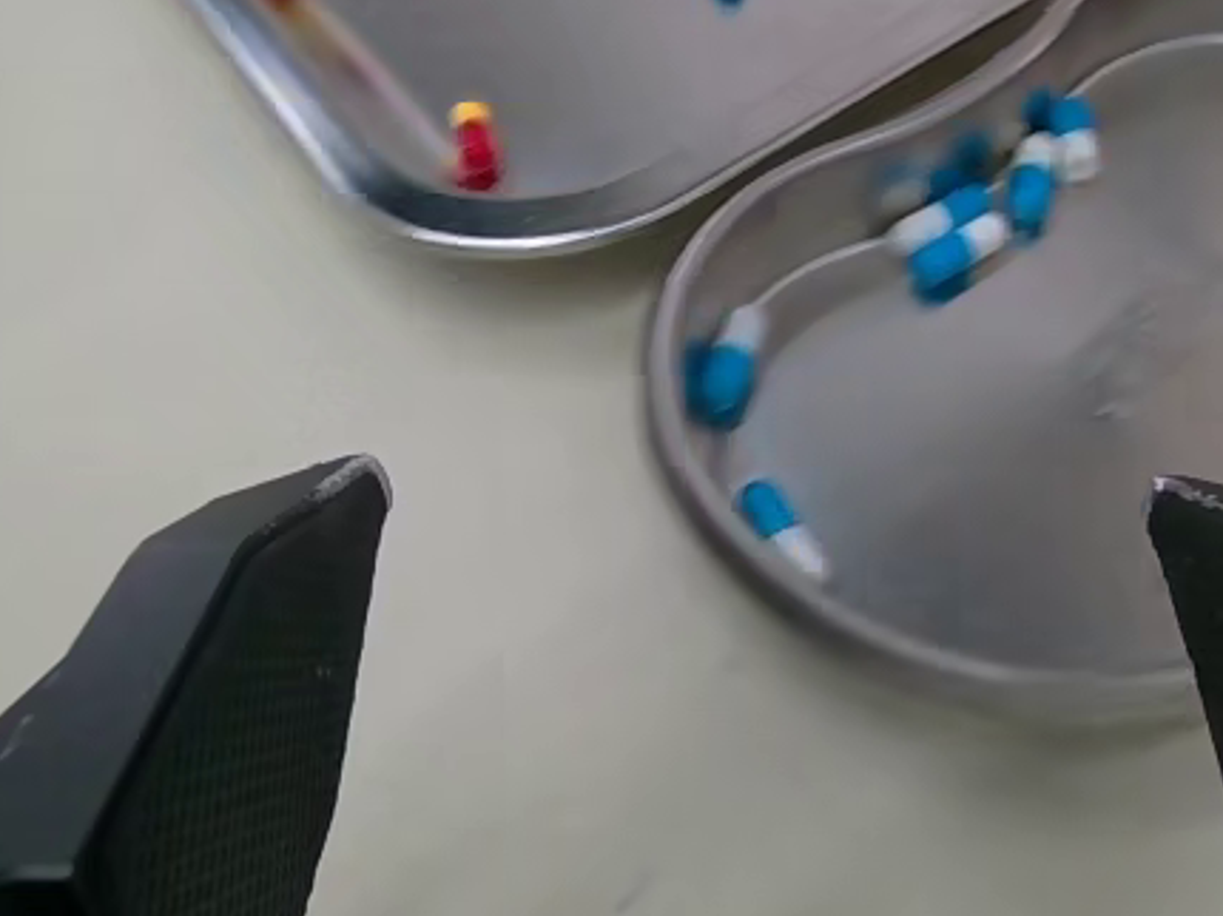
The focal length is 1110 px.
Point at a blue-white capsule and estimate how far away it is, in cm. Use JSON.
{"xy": [763, 504], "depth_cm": 17.4}
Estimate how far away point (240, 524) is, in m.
0.075
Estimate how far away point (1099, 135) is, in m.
0.212
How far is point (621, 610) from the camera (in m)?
0.179
